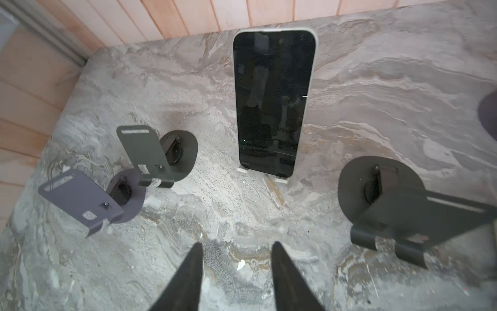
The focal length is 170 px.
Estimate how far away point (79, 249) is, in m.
0.281
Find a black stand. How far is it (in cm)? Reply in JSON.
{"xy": [389, 206], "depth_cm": 13.2}
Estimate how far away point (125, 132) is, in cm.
21.4
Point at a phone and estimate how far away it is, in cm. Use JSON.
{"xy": [273, 54], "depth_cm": 14.4}
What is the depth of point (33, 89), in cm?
42.1
